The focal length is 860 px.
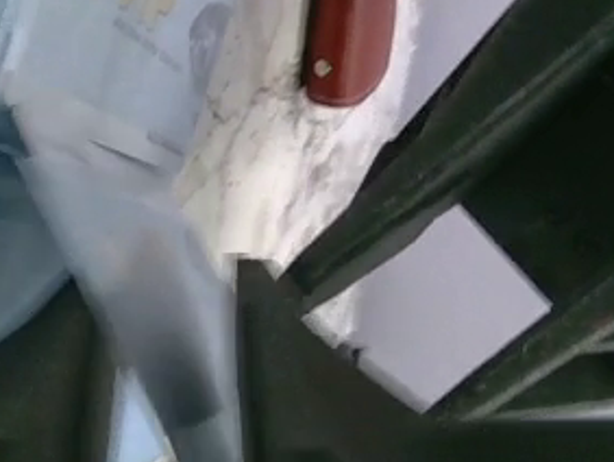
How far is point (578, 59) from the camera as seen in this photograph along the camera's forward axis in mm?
174

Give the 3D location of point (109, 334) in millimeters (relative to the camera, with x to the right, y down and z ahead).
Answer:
(-29, 15, 123)

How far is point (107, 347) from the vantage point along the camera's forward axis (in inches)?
5.11

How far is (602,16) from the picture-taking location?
6.78 inches

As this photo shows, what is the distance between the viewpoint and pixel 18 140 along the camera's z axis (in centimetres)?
12.8

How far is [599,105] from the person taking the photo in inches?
7.87

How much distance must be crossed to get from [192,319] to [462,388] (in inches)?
1.98

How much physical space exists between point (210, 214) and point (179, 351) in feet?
0.48

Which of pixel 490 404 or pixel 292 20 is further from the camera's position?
pixel 292 20

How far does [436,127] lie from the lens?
16.9 cm

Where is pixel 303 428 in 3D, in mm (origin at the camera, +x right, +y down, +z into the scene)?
(-1, 17, 77)

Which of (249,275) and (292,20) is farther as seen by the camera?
(292,20)

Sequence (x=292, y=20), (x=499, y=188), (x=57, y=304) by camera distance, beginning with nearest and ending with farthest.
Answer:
(x=57, y=304) < (x=499, y=188) < (x=292, y=20)

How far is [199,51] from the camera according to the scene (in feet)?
0.64

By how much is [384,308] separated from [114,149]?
2.046 ft

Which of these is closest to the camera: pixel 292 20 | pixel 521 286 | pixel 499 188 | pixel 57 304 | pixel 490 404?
pixel 57 304

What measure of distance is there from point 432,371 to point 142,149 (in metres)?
0.63

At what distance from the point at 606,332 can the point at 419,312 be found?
60.8 centimetres

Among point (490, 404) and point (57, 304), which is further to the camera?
point (490, 404)

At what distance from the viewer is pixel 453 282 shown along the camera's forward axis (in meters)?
0.75

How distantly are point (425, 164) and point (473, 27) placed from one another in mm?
572

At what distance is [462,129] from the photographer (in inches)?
6.63

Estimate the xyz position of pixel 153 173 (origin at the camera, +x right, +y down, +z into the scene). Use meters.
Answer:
(-0.034, -0.013, 0.185)
